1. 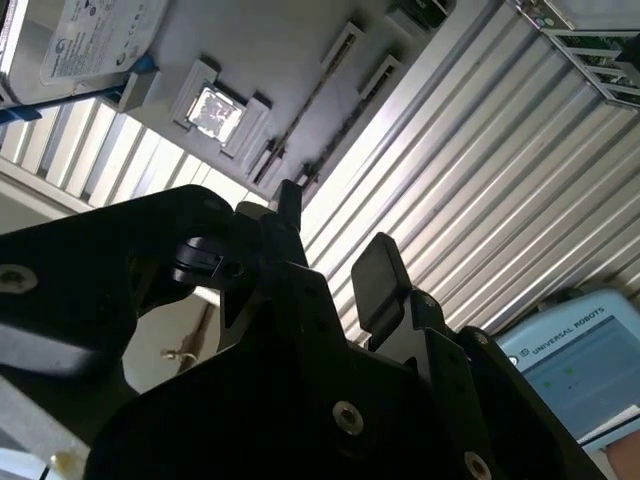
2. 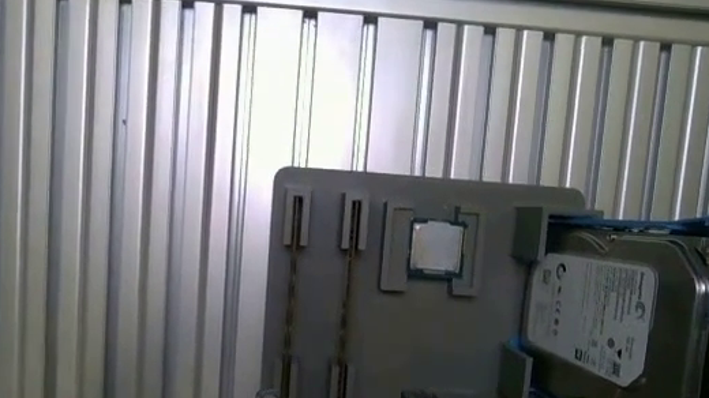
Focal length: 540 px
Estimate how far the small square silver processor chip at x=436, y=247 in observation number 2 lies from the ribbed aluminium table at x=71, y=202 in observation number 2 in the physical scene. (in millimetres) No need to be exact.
237
